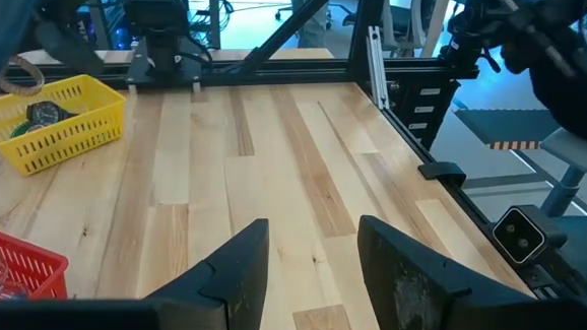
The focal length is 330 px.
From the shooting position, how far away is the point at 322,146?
0.477m

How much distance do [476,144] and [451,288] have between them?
2.315m

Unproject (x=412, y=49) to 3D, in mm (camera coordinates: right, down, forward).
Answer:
(769, -745, 2139)

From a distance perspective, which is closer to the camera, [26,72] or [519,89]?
[26,72]

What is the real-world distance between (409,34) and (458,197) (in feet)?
6.398

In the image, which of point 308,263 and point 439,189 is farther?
point 439,189

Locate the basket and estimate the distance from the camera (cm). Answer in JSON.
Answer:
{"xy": [47, 116], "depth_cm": 42.3}

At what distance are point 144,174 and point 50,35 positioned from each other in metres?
0.174

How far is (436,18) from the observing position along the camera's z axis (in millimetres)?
2057

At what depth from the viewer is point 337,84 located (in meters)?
0.645

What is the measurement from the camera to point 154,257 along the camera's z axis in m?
0.310

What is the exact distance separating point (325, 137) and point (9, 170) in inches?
16.13

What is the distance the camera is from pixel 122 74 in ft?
1.926

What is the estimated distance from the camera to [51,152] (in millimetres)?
386

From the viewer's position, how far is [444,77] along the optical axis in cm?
69.2

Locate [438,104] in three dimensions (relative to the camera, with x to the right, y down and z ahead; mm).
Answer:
(318, -133, 727)

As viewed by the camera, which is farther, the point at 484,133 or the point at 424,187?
the point at 484,133

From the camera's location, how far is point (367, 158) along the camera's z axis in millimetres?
463
